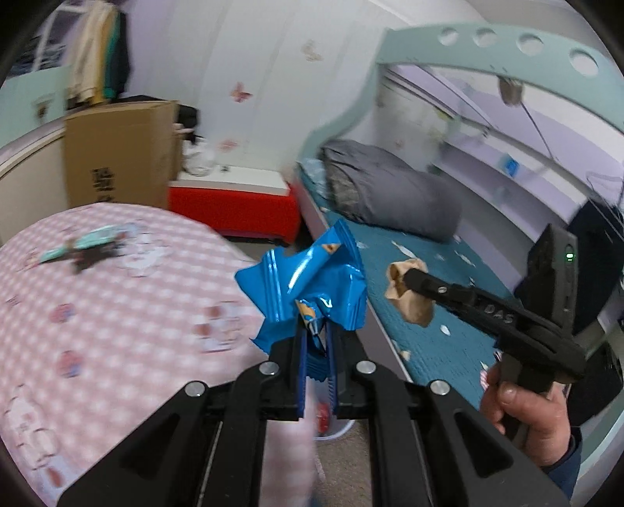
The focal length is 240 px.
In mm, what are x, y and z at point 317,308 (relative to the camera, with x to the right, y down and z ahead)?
(2, 23, 115)

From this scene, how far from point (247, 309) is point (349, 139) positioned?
1.604 metres

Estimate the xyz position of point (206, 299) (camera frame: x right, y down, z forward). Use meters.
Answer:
(-0.116, 0.042, 0.241)

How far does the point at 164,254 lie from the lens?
0.885 feet

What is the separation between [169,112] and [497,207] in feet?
6.349

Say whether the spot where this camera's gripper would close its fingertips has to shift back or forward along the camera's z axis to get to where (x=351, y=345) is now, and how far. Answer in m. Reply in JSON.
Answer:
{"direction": "back", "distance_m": 0.039}

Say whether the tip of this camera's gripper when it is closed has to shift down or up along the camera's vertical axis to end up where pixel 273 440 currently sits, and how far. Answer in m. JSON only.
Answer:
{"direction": "down", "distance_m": 0.109}

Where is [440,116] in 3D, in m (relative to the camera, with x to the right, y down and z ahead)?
(1.051, -1.198, 1.516)

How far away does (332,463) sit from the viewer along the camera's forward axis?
647 mm

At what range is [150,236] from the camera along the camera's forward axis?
0.935 feet

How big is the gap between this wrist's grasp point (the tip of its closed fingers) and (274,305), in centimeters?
2.5

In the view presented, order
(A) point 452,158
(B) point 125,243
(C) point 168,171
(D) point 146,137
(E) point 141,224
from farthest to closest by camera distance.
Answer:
(A) point 452,158, (C) point 168,171, (D) point 146,137, (E) point 141,224, (B) point 125,243

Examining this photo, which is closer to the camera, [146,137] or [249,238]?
[146,137]

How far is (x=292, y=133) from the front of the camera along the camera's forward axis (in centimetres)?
142.0

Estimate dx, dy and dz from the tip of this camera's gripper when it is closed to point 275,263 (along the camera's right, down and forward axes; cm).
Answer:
(-1.9, -3.4, -0.9)

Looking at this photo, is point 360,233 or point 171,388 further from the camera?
point 360,233

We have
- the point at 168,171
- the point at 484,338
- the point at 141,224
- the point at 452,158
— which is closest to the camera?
the point at 141,224

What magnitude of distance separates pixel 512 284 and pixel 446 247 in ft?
1.852

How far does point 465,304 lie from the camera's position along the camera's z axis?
14.1 cm

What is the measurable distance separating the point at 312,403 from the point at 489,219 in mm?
1788

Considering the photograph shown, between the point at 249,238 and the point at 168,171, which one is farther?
the point at 249,238

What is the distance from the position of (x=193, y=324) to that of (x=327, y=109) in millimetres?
1577

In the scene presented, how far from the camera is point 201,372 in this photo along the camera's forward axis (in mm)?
178

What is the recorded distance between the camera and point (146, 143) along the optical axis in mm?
621

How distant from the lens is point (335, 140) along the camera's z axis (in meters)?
1.460

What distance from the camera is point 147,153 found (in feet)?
2.130
